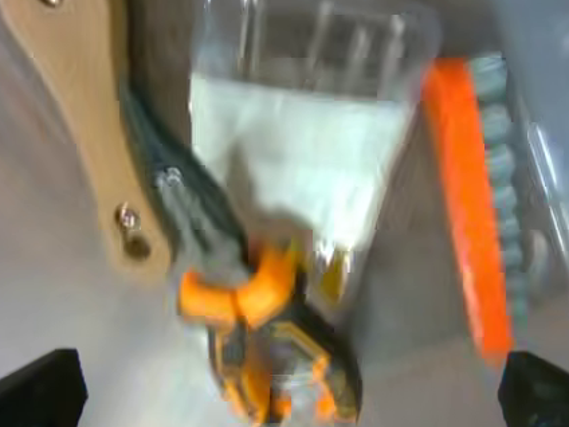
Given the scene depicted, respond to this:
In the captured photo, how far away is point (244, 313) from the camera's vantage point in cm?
13.5

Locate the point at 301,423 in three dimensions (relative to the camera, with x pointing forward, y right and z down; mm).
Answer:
(222, 9, 107)

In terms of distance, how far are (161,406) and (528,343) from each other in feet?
0.590

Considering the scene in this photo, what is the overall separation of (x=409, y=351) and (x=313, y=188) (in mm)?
112

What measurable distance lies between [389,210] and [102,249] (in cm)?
12.2

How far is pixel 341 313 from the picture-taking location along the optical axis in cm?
19.5

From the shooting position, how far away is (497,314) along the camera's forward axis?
0.166 metres

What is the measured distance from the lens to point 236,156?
0.129 meters

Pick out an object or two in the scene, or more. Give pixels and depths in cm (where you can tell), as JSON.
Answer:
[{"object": "orange bristled brush", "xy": [467, 202], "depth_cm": 15.2}, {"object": "clear blister pack", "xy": [305, 120]}]

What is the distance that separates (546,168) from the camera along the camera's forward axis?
0.167 metres

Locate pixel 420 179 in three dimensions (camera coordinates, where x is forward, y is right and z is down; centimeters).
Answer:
(17.0, 5.3, -1.3)

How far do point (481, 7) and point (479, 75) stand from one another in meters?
0.023

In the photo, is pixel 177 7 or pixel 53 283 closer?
pixel 177 7

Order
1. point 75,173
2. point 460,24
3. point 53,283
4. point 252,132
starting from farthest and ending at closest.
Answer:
1. point 53,283
2. point 75,173
3. point 460,24
4. point 252,132

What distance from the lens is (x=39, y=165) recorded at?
174 mm

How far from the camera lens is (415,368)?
20.6 centimetres

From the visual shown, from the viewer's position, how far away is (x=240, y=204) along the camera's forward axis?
135mm

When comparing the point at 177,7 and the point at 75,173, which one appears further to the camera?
the point at 75,173
